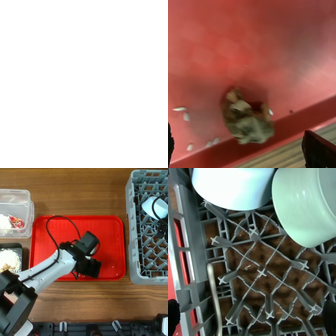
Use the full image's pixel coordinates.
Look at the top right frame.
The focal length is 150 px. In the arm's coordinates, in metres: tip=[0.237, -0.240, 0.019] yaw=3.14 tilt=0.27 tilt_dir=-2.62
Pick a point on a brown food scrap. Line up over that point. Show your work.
Brown food scrap: pixel (247, 118)
Going straight down, the gripper lands at: (233, 129)
Error right in the picture: about 0.009 m
Error up in the picture: about 0.008 m
Picture right, in the arm's axes = (cos(yaw), sin(yaw)) = (cos(3.14), sin(3.14)) = (-1.000, 0.002)
Picture up, in the arm's axes = (-sin(yaw), cos(yaw)) = (-0.002, -1.000)
Move = error right * picture right + error up * picture up = 0.009 * (-1.000, 0.002) + 0.008 * (-0.002, -1.000) = (-0.009, -0.008) m
New position = tip + move = (0.237, -0.240) + (-0.009, -0.008) = (0.228, -0.248) m
Distance to move = sqrt((-0.009)^2 + (-0.008)^2) = 0.012 m
Lined up already (within 0.02 m)? 0.012 < 0.02, so yes
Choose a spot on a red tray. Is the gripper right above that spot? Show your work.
Red tray: pixel (181, 51)
Going straight down, the gripper lands at: (233, 129)
Error right in the picture: about -0.031 m
Error up in the picture: about 0.051 m
Picture right, in the arm's axes = (cos(yaw), sin(yaw)) = (cos(3.14), sin(3.14)) = (-1.000, 0.002)
Picture up, in the arm's axes = (-sin(yaw), cos(yaw)) = (-0.002, -1.000)
Move = error right * picture right + error up * picture up = -0.031 * (-1.000, 0.002) + 0.051 * (-0.002, -1.000) = (0.031, -0.051) m
New position = tip + move = (0.237, -0.240) + (0.031, -0.051) = (0.268, -0.291) m
Distance to move = sqrt(0.031^2 + (-0.051)^2) = 0.060 m
Lined up (within 0.02 m)? 0.060 >= 0.02, so no
